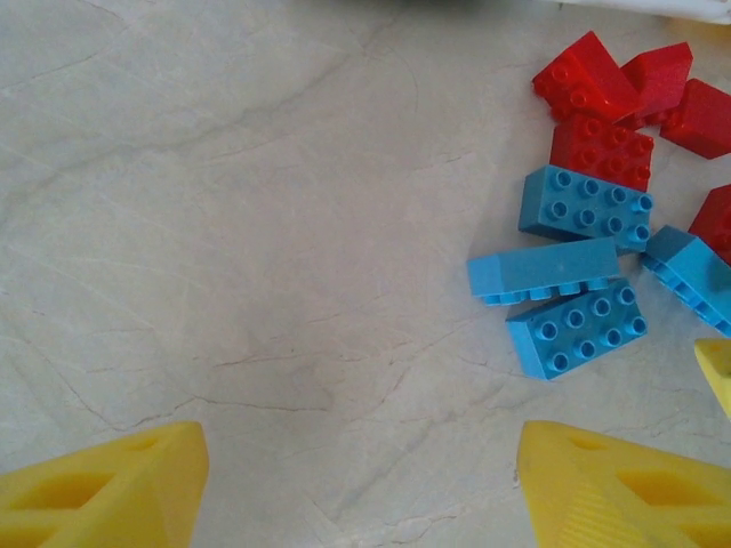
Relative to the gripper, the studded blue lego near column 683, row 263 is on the right.
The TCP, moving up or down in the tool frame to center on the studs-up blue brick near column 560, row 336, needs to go 5.0 cm down.
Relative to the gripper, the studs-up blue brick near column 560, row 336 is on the right.
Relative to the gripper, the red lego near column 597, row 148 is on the right.
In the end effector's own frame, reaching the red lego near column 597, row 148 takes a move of 12.5 cm right, 3.0 cm up and 17.1 cm forward.
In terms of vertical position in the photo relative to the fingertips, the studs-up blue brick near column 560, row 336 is further up.
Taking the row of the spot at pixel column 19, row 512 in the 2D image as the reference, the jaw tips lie above it.
